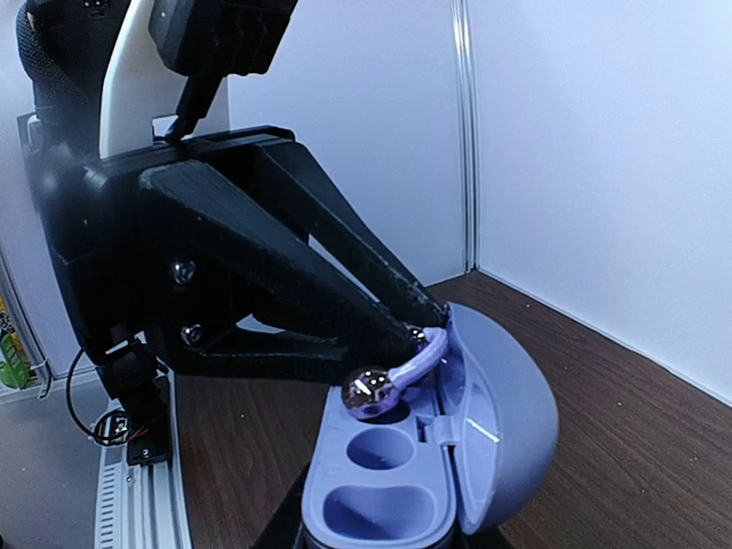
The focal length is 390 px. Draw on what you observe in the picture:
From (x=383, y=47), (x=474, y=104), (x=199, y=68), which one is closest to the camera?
(x=199, y=68)

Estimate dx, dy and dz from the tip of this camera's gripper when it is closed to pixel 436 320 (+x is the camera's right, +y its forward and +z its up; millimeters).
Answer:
(14, 2, 43)

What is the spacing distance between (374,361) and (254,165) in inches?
2.64

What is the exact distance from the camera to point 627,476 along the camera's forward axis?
1.127 feet

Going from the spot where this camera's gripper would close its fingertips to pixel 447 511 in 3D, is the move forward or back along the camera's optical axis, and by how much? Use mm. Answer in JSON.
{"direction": "back", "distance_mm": 36}

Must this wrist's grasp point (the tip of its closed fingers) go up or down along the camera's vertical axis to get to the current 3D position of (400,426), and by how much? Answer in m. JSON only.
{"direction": "up", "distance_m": 0.022}

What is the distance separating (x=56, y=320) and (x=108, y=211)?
73.3cm

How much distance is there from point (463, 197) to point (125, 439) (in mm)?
850

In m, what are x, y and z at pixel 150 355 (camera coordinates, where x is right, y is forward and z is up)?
(-0.299, 0.459, -0.113)

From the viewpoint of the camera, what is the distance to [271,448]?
0.457m

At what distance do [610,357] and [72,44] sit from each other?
2.366 feet

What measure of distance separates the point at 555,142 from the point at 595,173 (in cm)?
10.4

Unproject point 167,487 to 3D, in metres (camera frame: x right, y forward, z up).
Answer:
(-0.255, 0.388, -0.270)

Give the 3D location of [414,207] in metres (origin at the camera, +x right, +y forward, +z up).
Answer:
(0.096, 0.851, 0.142)

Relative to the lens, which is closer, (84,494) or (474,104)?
(84,494)

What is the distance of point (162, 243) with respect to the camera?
0.089m

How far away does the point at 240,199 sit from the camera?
89 mm

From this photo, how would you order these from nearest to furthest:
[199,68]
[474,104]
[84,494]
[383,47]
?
[199,68] < [84,494] < [383,47] < [474,104]

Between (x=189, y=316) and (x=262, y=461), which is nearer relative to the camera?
(x=189, y=316)

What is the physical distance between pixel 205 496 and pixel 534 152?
79.2 centimetres

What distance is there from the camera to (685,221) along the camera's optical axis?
0.447 m

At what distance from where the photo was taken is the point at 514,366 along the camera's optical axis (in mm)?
73

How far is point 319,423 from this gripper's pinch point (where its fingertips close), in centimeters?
44.0

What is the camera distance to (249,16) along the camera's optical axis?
0.270ft

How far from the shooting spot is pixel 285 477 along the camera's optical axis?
41.3cm

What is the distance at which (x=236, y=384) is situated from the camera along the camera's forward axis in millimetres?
585

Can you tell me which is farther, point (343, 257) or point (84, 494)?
point (84, 494)
